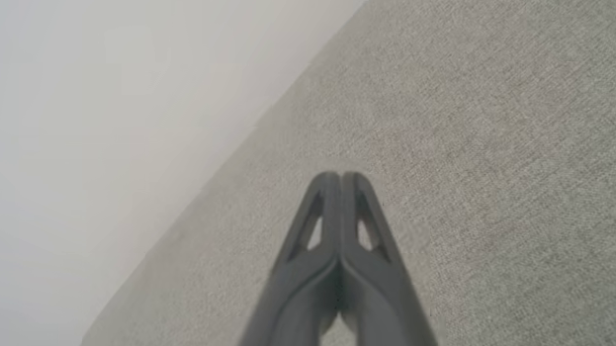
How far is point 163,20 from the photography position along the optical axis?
56.9 centimetres

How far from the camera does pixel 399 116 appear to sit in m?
0.255

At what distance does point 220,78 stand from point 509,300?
518mm

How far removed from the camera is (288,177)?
1.093 ft

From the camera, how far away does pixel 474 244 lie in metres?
0.186

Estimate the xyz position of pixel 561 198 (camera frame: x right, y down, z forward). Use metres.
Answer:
(0.085, 0.009, 0.164)

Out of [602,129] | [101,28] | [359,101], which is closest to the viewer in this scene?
[602,129]

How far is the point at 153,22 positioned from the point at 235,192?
0.281 m

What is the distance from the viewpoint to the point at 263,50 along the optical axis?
60.4cm

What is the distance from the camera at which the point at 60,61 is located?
57.7 centimetres

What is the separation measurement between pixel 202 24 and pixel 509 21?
435 mm

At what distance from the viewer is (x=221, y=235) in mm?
390

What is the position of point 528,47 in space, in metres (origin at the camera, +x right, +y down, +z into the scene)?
(0.094, -0.053, 0.200)

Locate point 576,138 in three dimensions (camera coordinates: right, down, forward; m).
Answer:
(0.094, -0.012, 0.167)

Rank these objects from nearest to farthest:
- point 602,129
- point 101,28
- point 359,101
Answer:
point 602,129 → point 359,101 → point 101,28

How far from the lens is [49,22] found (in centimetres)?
55.8

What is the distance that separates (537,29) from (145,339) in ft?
1.249

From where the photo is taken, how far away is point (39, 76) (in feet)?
1.909

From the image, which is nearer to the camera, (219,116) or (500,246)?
(500,246)

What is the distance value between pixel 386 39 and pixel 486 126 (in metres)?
0.128

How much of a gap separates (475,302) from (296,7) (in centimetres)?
46.4

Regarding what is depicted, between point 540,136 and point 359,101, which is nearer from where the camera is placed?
point 540,136

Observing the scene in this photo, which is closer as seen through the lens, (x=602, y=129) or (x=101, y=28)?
(x=602, y=129)
